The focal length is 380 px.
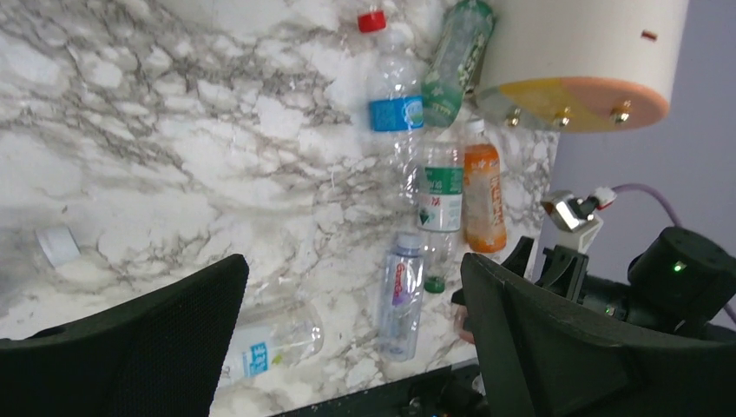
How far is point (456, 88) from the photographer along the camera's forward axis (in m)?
0.494

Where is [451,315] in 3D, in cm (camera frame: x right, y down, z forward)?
(14.4, 18.4, 67.5)

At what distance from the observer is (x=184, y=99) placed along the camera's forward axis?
35.1cm

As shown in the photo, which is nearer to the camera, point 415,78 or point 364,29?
point 364,29

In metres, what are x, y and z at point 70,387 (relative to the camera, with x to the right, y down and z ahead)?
(-0.049, 0.029, 0.061)

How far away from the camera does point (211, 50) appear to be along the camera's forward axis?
359 mm

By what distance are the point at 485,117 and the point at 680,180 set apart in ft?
1.297

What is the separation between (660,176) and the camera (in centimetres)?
71.7

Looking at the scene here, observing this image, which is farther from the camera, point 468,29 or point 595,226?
point 468,29

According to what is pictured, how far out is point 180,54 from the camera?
343mm

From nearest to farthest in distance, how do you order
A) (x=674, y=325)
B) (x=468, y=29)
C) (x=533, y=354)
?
1. (x=533, y=354)
2. (x=674, y=325)
3. (x=468, y=29)

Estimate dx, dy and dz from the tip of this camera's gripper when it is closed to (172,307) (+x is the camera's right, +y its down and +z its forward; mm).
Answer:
(-42, 5, -56)

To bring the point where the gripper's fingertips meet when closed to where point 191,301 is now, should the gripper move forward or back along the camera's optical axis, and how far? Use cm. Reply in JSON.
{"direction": "back", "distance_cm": 4.7}

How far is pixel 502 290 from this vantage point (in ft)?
0.351

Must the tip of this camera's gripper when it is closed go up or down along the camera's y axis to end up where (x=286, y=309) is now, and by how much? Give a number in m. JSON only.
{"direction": "down", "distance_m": 0.090}

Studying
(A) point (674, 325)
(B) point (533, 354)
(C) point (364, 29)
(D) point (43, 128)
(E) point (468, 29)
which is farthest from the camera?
(E) point (468, 29)

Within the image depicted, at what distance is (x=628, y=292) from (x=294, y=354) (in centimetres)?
35.1

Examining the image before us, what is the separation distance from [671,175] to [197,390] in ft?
2.844

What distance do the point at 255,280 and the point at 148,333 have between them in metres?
0.357

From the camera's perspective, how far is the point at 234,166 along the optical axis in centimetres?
39.1

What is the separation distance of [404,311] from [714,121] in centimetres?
65.7

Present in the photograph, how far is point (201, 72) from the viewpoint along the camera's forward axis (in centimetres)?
35.7

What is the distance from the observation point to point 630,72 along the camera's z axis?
0.415m

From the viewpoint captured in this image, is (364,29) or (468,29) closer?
(364,29)

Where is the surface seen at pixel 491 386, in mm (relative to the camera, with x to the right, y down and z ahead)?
(37, 54, 116)

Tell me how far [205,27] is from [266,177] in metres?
0.155

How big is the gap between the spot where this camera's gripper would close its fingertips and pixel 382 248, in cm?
39.5
